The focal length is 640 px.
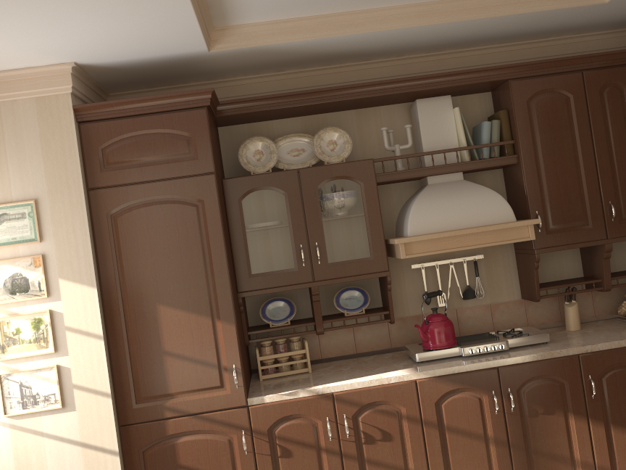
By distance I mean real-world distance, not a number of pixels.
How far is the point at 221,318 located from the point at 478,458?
1.40m

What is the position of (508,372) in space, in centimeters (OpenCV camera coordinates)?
(94, 66, 312)

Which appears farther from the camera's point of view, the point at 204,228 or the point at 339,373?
the point at 339,373

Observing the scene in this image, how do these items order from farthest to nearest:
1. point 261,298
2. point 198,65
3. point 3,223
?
point 261,298, point 198,65, point 3,223

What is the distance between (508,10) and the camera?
3154 mm

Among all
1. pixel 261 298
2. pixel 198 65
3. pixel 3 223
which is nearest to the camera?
pixel 3 223

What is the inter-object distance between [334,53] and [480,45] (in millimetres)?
896

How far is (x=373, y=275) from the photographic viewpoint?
338 centimetres

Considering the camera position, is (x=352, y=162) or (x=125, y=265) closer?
(x=125, y=265)

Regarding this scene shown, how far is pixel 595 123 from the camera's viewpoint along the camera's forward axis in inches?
136

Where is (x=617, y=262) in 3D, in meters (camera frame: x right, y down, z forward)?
(1.79, 0.16, 3.78)

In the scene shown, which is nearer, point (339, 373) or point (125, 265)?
point (125, 265)

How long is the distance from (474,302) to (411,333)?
0.40 metres

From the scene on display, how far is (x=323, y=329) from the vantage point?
11.3ft

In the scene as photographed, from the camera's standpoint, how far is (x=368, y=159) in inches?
134

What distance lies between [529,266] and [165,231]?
197 cm

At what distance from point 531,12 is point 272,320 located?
2066mm

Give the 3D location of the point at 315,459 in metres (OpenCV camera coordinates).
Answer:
(0.01, 1.06, 3.07)

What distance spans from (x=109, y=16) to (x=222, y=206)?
105 cm

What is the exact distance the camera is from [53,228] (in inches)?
117

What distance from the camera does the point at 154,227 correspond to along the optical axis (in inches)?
119

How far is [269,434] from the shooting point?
3056 mm

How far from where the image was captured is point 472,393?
10.2 feet
